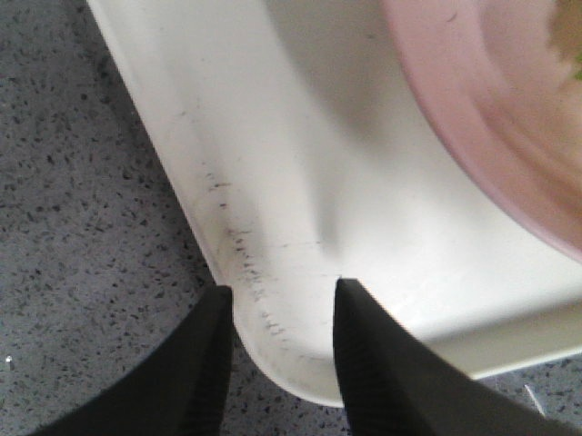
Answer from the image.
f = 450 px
Camera-to-point (365,19) range (mm)? No need to be exact.
=> 137 mm
which of point (420,282) and point (197,313) does the camera see from farther away
=> point (420,282)
What's the camera depth reading for point (377,240) (mm)? No need to be exact.
=> 153 mm
I'd like the distance from the camera to point (39,15). Report lengths in mm. No need to be exact.
=> 153 mm
